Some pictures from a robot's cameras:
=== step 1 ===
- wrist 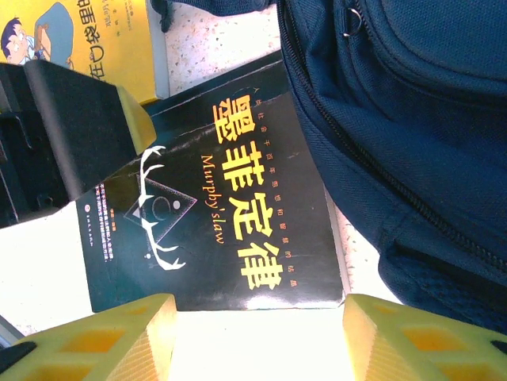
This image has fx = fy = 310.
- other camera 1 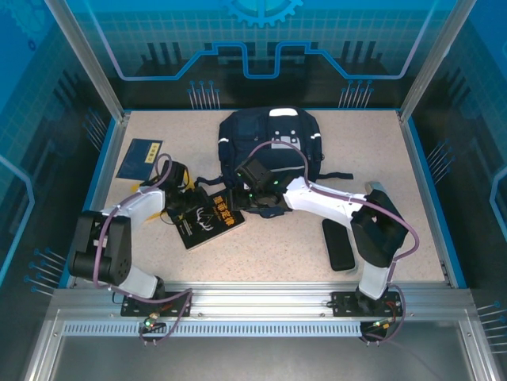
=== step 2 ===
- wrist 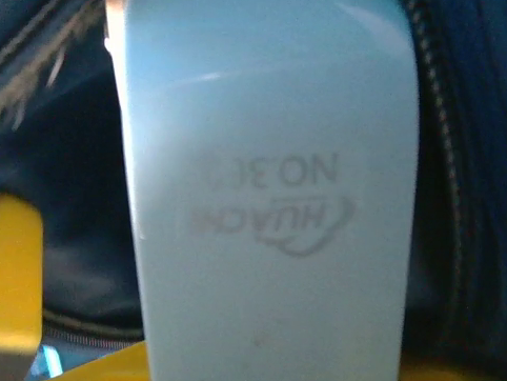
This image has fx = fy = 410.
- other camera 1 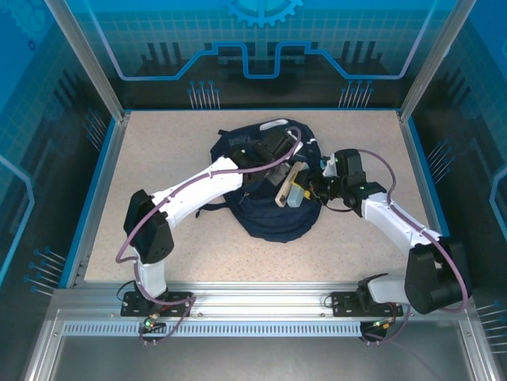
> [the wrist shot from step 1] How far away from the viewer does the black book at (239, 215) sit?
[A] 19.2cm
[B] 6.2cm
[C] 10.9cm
[A] 19.2cm
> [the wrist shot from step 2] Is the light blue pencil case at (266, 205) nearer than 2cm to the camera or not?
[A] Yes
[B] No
[B] No
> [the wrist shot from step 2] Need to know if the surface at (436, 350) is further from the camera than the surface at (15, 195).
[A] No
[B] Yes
[A] No
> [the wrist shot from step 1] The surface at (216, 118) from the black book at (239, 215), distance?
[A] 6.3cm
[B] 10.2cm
[A] 6.3cm
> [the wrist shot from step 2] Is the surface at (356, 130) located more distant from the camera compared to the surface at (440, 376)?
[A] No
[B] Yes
[A] No
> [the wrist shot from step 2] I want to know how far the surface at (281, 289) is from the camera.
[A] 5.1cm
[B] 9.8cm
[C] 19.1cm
[A] 5.1cm
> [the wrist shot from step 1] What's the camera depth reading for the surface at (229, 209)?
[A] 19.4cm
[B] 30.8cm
[A] 19.4cm
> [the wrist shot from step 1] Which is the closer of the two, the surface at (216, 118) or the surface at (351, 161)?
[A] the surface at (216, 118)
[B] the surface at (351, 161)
[B] the surface at (351, 161)
